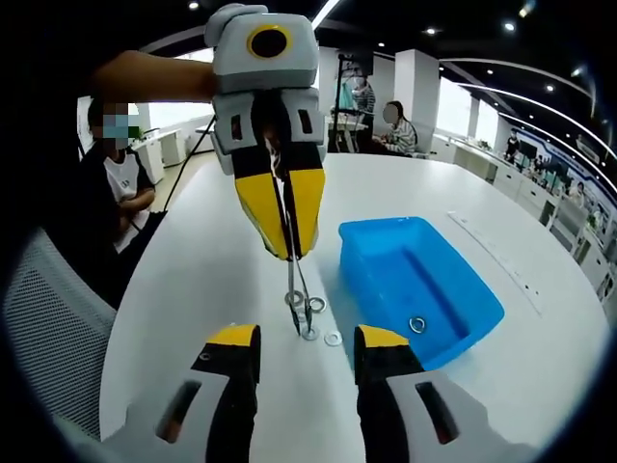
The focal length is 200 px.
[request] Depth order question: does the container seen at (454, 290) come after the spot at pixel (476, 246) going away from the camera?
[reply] No
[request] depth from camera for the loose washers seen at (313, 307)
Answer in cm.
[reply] Estimated at 19.2 cm.
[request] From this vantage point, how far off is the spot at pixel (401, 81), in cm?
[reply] Around 296.3 cm.
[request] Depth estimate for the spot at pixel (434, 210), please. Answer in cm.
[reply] 37.0 cm, roughly.
